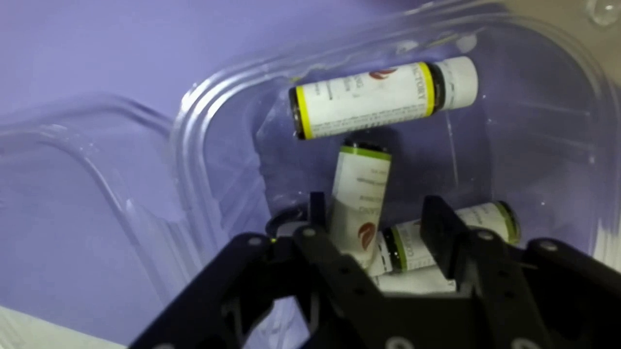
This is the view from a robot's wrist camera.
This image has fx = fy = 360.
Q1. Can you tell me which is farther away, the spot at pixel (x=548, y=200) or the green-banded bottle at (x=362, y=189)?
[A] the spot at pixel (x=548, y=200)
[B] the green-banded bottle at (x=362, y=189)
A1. A

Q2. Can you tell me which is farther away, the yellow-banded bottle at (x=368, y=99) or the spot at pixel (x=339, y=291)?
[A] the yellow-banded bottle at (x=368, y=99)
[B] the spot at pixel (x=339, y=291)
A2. A

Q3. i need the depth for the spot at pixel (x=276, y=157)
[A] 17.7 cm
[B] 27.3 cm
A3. A

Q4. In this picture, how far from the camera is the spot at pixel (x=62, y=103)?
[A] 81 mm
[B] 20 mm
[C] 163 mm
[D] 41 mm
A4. C

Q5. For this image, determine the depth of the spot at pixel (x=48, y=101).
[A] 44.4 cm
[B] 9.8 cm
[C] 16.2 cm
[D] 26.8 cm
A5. C

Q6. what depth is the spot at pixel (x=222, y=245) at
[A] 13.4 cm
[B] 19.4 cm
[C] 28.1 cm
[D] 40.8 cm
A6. B

